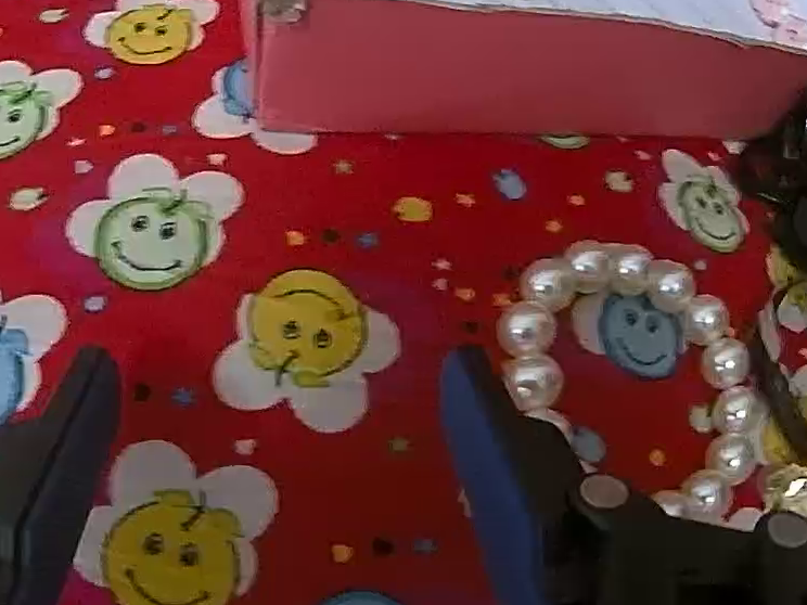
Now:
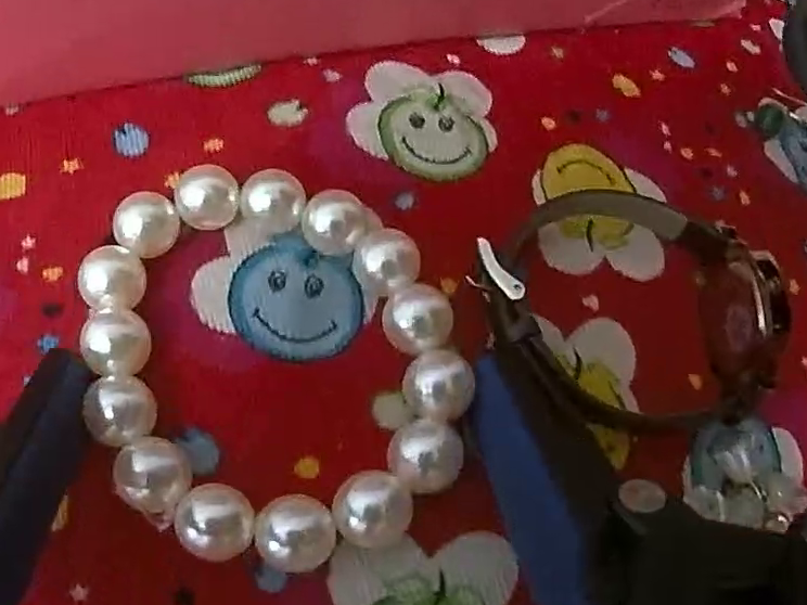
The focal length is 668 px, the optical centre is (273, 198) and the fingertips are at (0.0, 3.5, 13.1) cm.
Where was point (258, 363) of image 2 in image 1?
[620, 377]
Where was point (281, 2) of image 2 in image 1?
[620, 93]
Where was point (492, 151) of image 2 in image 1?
[745, 233]
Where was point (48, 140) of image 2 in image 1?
[437, 172]
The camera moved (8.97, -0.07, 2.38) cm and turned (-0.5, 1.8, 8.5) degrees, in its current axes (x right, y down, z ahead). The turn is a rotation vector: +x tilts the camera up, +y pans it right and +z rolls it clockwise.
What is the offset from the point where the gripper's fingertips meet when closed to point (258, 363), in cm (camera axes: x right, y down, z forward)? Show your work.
Same point in image 1: (620, 377)
Lens distortion: too large to triangulate
Depth by eye ≈ 12.2 cm
Right of the camera = (x - centre x) * depth / focal length = (258 - 273) * 12.2 / 668 = -0.3 cm
Down from the camera = (y - centre y) * depth / focal length = (363 - 198) * 12.2 / 668 = 3.0 cm
From the fingertips = (right, down, depth) - fingertips = (-0.3, 3.0, 12.2) - (0.0, 3.5, 13.1) = (-0.3, -0.5, -0.9) cm
If I closed now, would that point be between the fingertips? yes
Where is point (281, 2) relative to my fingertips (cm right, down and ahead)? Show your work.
Same point in image 1: (620, 93)
Lens distortion: too large to triangulate
Depth by eye ≈ 14.6 cm
Right of the camera = (x - centre x) * depth / focal length = (281 - 273) * 14.6 / 668 = 0.2 cm
Down from the camera = (y - centre y) * depth / focal length = (2 - 198) * 14.6 / 668 = -4.3 cm
From the fingertips = (right, down, depth) - fingertips = (0.2, -4.3, 14.6) - (0.0, 3.5, 13.1) = (0.2, -7.8, 1.5) cm
If I closed now, would that point be between the fingertips? no
